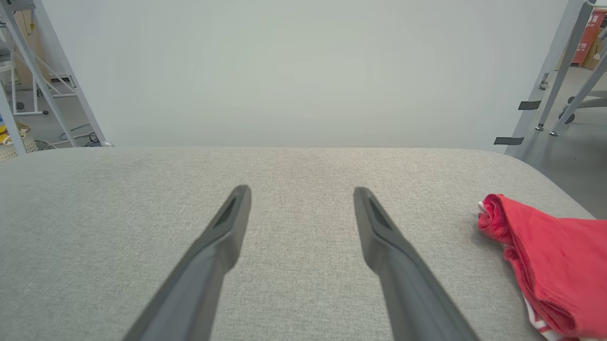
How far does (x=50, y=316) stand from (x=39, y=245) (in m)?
0.11

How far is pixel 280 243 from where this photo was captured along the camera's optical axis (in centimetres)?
28.5

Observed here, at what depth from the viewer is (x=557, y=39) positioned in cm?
51.4

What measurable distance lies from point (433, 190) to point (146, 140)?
0.81 metres

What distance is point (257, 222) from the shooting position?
312mm

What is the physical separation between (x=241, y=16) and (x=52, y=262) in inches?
21.80

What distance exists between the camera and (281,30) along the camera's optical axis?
0.57 m

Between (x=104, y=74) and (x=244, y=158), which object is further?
(x=104, y=74)

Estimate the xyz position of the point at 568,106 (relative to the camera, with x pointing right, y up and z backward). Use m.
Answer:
(1.321, 0.321, -1.280)

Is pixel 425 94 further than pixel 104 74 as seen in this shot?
No

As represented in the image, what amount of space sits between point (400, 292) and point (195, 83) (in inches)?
28.45

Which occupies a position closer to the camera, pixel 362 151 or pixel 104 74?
pixel 362 151

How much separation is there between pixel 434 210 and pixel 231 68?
546mm

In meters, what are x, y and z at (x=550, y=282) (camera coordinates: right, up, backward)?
(0.214, -0.097, -0.223)

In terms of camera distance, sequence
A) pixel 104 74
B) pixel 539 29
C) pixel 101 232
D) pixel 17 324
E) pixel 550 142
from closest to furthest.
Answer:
pixel 17 324
pixel 101 232
pixel 539 29
pixel 104 74
pixel 550 142

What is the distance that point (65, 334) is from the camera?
210 millimetres

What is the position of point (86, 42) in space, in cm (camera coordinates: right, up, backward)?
(-56.9, 33.7, -63.4)

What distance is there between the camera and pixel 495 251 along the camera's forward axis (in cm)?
27.7

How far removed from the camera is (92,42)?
633 mm

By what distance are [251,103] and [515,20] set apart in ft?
1.95

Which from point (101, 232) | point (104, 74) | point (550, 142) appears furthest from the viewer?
point (550, 142)

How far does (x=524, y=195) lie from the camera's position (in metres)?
0.36

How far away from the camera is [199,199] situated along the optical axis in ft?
1.15
